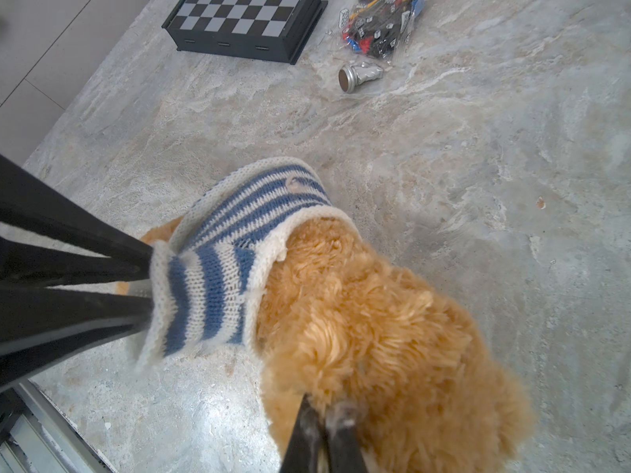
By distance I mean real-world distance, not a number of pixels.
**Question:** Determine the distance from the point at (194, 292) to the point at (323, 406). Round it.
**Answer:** 7 cm.

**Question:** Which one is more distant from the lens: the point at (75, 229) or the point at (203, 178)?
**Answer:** The point at (203, 178).

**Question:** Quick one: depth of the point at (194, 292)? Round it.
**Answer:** 12 cm.

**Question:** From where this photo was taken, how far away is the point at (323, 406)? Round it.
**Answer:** 7 cm.

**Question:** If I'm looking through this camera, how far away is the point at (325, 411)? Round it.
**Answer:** 7 cm.

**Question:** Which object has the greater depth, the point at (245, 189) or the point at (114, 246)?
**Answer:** The point at (245, 189).

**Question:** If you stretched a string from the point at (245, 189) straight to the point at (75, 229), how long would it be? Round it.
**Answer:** 8 cm.

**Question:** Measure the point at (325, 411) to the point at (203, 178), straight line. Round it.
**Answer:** 36 cm.

